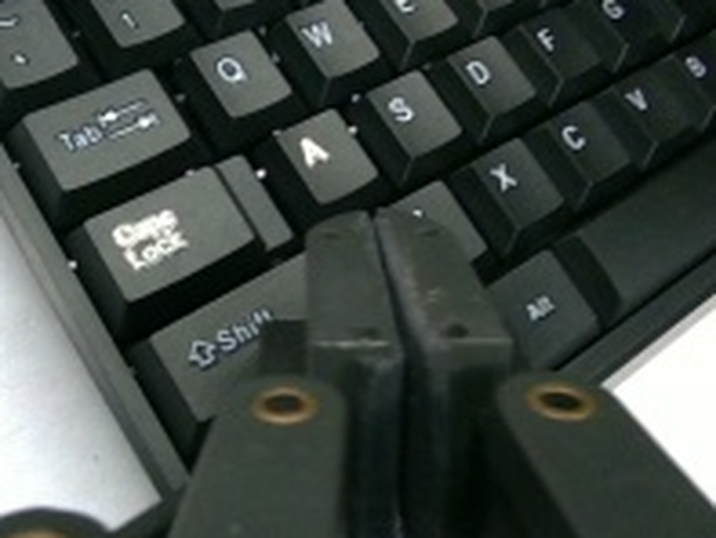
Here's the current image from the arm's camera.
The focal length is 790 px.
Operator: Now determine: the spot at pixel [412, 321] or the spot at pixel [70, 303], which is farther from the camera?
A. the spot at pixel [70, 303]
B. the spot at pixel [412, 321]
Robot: A. the spot at pixel [70, 303]
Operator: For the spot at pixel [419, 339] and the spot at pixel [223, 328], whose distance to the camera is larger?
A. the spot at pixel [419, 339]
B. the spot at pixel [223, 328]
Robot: B. the spot at pixel [223, 328]
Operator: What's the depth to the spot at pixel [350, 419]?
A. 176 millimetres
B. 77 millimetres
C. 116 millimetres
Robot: B. 77 millimetres
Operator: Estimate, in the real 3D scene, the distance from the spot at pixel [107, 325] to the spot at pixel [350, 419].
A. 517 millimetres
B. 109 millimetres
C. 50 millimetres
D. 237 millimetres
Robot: C. 50 millimetres
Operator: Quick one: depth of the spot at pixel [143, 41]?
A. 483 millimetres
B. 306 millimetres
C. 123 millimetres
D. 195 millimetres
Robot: C. 123 millimetres
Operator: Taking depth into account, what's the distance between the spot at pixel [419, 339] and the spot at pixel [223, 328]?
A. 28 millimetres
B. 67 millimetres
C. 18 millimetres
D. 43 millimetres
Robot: D. 43 millimetres
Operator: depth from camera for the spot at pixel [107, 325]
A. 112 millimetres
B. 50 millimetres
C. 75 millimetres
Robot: A. 112 millimetres
